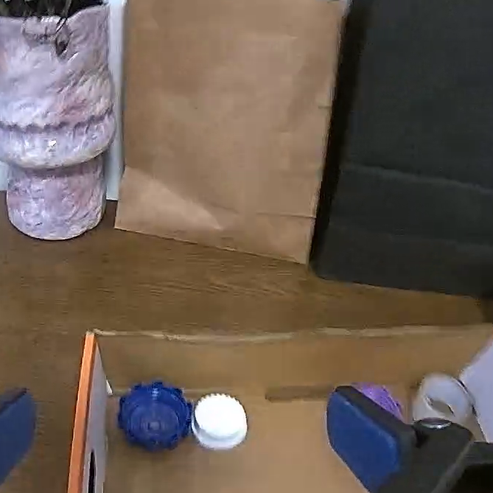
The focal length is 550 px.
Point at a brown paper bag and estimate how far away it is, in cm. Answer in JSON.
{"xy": [228, 73], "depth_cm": 49.0}
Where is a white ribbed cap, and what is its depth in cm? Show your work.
Pixel: (220, 418)
Opposite edges: (219, 393), (219, 449)
Apparent size = 449 - 393 = 56 px
True size ≈ 4.1 cm
Distance from the camera = focal length * true size / apparent size = 550 * 4.1 / 56 = 40.3 cm
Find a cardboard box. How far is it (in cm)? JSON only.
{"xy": [281, 488], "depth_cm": 35.7}
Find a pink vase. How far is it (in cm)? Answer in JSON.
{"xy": [48, 79], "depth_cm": 45.1}
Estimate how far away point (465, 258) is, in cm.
51.0
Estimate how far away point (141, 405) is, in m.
0.383
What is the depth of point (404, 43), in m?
0.407
